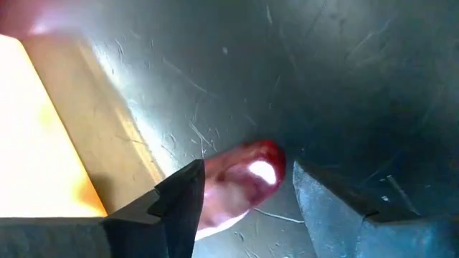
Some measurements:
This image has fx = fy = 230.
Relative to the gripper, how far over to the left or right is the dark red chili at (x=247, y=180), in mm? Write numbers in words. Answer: Left two millimetres
